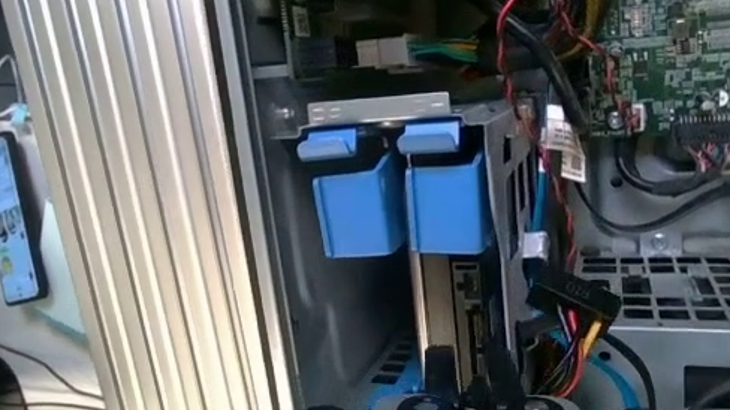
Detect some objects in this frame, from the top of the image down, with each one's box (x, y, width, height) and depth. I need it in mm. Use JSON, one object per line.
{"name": "blue plastic drive caddy", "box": [298, 129, 109, 130], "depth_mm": 182}
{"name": "black cable", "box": [613, 138, 108, 60], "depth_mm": 289}
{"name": "black cable", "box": [603, 332, 54, 78], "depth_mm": 213}

